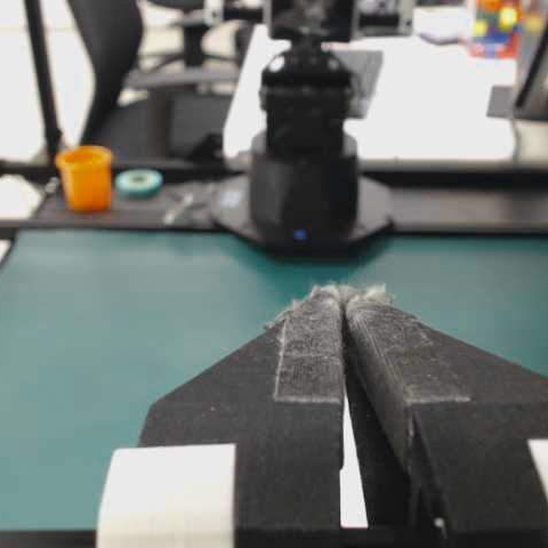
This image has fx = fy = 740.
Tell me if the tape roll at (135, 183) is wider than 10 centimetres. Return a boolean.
False
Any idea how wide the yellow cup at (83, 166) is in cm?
That'd be about 4.9 centimetres.
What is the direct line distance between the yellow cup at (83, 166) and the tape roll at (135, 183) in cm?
Roughly 7.7 centimetres in a straight line.
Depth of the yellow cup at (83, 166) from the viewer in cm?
Roughly 74.3 centimetres from the viewpoint.
